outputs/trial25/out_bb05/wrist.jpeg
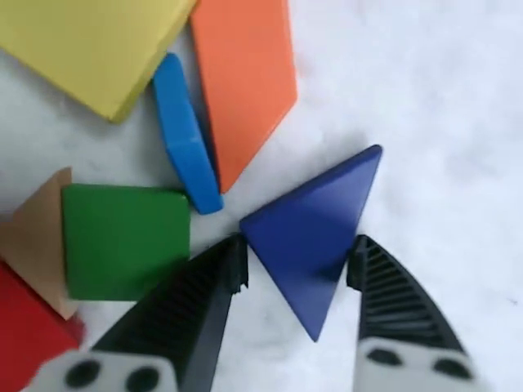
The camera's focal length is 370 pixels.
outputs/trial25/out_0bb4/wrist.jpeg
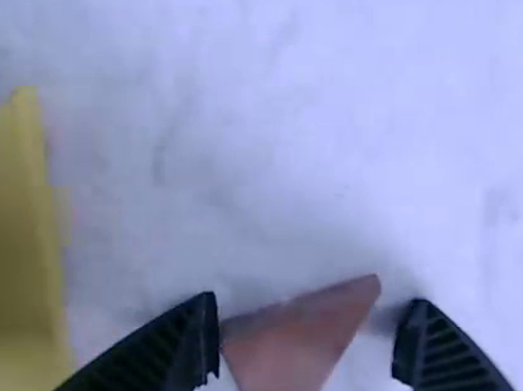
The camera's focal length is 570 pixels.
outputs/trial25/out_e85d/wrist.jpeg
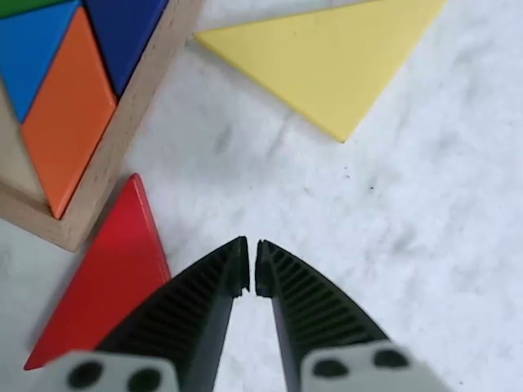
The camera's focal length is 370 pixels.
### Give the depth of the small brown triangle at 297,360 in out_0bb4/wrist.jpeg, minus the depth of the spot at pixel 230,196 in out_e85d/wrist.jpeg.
-1.2 inches.

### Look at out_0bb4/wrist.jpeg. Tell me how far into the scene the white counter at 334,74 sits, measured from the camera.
Roughly 4.1 inches.

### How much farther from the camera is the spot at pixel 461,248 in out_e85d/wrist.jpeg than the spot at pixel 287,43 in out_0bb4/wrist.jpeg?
2.4 inches.

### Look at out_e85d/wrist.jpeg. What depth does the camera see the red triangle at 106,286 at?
Roughly 5.8 inches.

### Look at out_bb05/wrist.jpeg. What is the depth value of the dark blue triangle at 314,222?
Roughly 4.4 inches.

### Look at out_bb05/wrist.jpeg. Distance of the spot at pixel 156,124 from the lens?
Roughly 4.3 inches.

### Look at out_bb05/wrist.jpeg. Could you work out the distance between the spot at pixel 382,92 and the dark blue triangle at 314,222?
Roughly 1.7 inches.

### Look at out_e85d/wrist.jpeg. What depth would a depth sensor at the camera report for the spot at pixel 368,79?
Roughly 5.5 inches.

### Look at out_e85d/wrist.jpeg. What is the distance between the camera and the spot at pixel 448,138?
Roughly 6.0 inches.

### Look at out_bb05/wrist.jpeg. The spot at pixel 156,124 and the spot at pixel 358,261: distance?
Roughly 2.8 inches.

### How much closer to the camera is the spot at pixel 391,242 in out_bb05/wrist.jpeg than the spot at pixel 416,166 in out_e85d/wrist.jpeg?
1.4 inches.

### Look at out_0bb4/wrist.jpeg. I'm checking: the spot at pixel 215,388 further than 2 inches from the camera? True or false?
True.

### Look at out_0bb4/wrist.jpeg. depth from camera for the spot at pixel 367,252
Roughly 4.6 inches.

